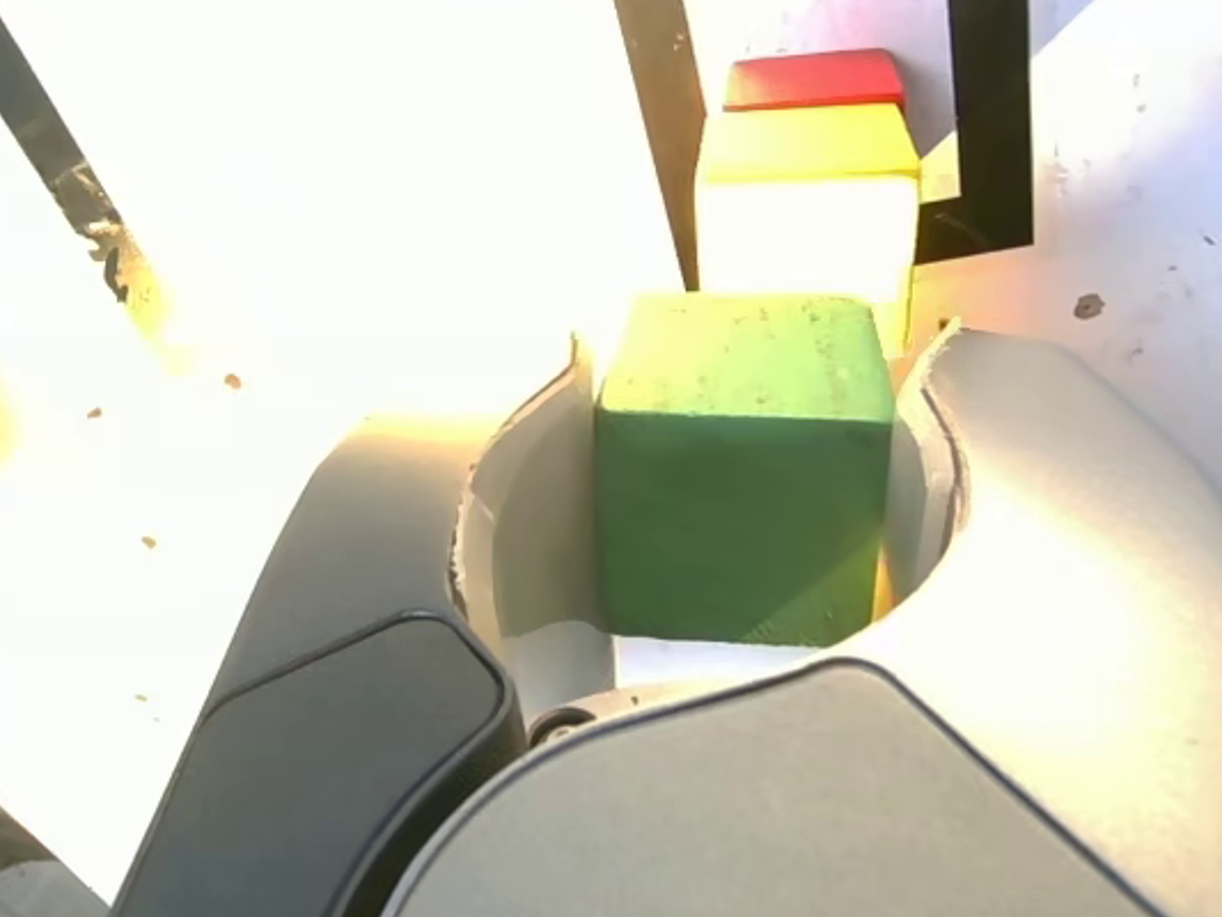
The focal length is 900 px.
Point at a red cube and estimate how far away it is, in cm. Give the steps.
Location: (812, 79)
Opposite edges: (730, 80), (899, 80)
Apparent size = 899 - 730 = 169 px
Actual size ≈ 3.9 cm
Distance = focal length * actual size / apparent size = 900 * 3.9 / 169 = 20.8 cm
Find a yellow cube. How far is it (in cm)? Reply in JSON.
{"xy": [812, 209], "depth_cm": 15.9}
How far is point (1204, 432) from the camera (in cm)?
26.9
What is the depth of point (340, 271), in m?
0.28
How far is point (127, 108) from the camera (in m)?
0.26
